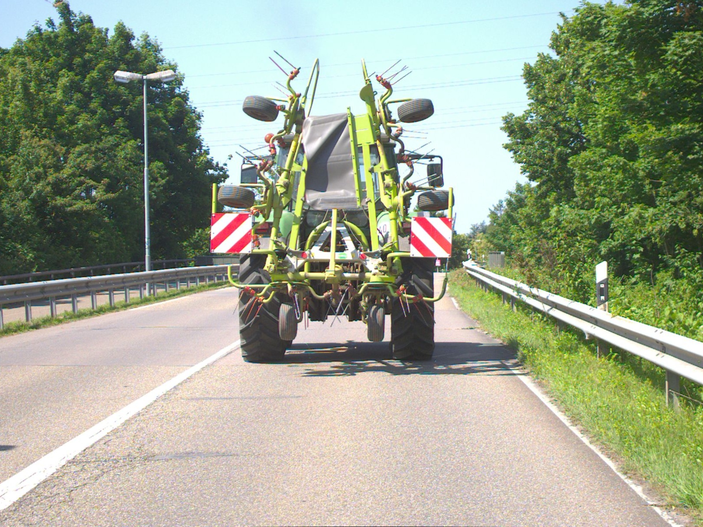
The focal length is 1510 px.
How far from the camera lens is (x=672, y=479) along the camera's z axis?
28.7 ft

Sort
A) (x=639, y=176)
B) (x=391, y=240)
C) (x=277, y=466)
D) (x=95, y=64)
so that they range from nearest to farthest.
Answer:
1. (x=277, y=466)
2. (x=391, y=240)
3. (x=639, y=176)
4. (x=95, y=64)

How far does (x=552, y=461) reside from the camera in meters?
9.97

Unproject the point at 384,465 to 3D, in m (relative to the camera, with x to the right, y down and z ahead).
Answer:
(0.22, 1.32, 9.91)

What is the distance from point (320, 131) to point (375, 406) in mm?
3257

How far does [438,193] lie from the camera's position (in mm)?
15986

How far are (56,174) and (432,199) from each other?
39580 millimetres

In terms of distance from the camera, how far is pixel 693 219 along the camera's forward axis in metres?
33.3

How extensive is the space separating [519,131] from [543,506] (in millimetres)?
40064

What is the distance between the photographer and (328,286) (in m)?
17.5

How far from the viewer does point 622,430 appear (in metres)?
10.7

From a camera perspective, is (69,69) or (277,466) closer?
(277,466)

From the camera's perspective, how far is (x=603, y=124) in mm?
44168

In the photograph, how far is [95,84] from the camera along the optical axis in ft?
211

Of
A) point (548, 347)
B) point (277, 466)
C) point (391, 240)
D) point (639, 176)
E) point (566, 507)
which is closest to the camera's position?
point (566, 507)

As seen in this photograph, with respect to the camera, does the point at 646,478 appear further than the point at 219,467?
No

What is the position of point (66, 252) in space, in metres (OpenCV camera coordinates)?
(-9.54, -0.38, 50.48)

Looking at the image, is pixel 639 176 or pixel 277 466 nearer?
pixel 277 466

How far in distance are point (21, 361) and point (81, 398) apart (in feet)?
15.4

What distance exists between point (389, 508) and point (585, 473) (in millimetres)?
1746

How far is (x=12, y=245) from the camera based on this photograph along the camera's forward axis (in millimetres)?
47770

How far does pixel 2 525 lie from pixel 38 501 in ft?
2.41

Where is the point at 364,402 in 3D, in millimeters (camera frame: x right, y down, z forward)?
(122, 1255, 13703)
